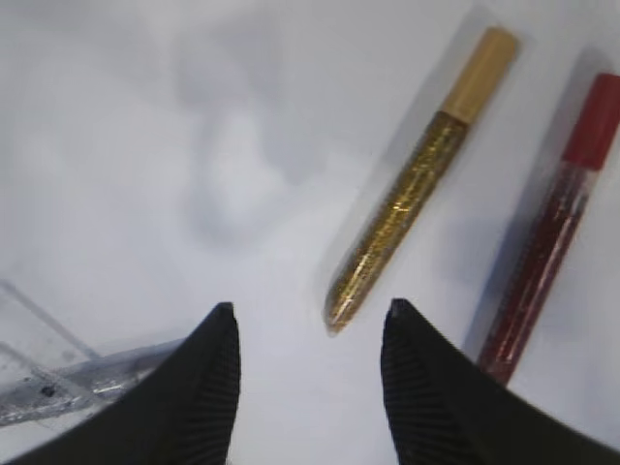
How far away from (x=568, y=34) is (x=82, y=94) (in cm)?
17.7

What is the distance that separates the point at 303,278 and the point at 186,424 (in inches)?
4.87

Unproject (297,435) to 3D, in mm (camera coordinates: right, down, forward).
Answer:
(-7, 102, 221)

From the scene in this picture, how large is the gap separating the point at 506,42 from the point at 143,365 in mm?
191

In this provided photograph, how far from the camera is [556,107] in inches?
6.81

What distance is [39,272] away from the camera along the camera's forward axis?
0.670 ft

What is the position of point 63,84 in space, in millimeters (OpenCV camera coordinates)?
(-94, -49, 180)

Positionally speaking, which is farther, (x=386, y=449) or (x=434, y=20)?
(x=386, y=449)

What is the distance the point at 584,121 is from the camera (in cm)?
16.9

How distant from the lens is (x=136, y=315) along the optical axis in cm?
20.8

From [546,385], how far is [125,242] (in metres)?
0.189

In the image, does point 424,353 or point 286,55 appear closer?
point 424,353

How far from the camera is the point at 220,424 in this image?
0.099 meters

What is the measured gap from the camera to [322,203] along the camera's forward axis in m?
0.188

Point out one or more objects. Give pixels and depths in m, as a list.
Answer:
- gold glitter glue pen [418,178]: 0.173 m

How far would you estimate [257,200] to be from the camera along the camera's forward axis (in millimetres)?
189

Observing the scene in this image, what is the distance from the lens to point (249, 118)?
0.180 meters

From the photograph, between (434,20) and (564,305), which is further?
(564,305)
